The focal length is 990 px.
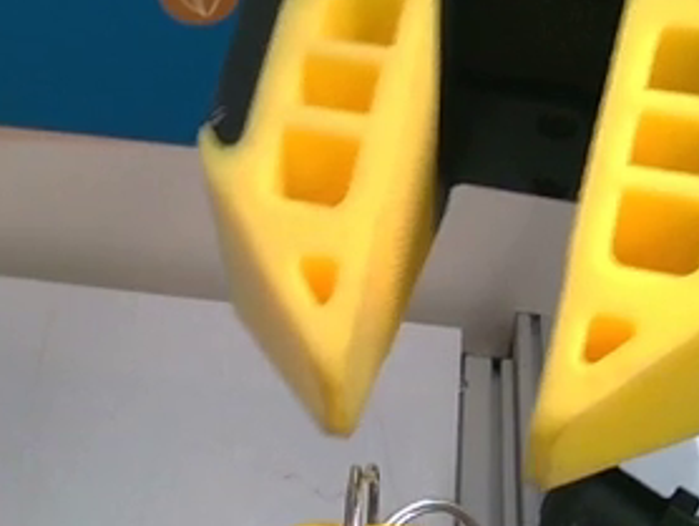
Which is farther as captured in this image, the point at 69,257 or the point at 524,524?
the point at 69,257

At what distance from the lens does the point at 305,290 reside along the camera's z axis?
0.392 feet

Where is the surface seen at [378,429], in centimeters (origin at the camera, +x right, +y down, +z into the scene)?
(2.0, 11.8, 71.5)

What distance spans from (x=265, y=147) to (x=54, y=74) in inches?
27.08

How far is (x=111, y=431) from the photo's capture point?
2.295 ft

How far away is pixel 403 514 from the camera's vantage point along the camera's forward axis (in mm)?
636

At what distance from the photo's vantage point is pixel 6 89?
2.551 ft

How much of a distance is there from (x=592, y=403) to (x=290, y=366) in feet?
0.119

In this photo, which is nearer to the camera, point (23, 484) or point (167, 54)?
point (23, 484)

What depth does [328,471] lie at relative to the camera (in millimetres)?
680

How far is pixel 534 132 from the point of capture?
0.172 metres

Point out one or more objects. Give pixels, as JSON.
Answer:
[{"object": "keyring", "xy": [363, 517]}]

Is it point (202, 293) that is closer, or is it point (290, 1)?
point (290, 1)

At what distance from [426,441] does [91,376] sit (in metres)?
0.253

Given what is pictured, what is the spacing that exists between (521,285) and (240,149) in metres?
0.712

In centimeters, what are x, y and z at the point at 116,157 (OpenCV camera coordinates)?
(-18.9, -8.6, 79.8)

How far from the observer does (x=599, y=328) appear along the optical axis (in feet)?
0.369

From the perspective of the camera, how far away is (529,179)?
17.9cm
